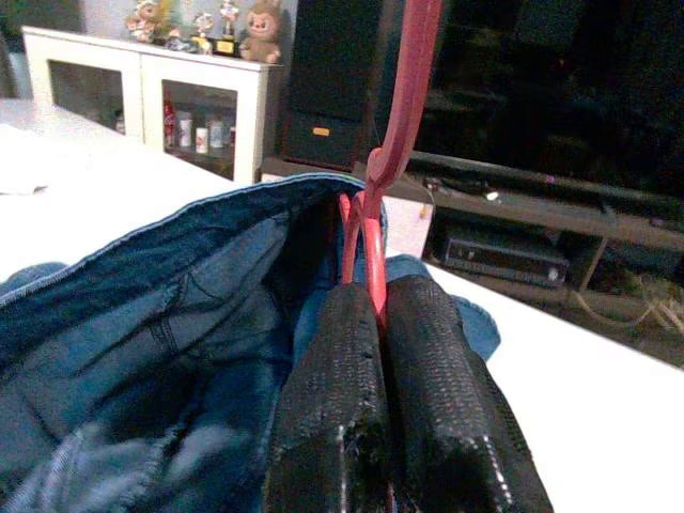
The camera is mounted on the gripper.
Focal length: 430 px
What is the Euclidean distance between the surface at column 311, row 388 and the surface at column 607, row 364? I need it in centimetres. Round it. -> 46
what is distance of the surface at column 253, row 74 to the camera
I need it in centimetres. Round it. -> 116
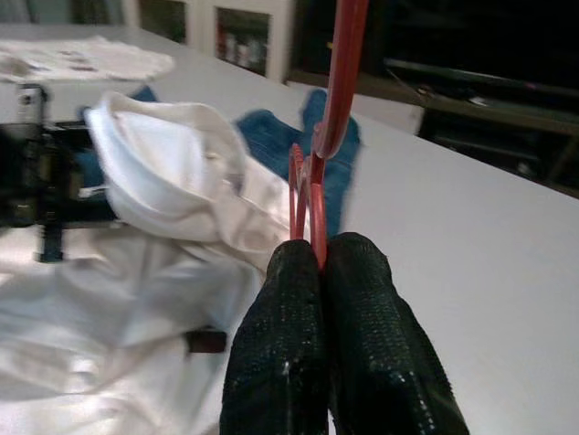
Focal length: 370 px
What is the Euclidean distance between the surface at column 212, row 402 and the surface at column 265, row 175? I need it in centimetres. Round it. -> 16
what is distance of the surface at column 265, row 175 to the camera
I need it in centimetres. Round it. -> 29
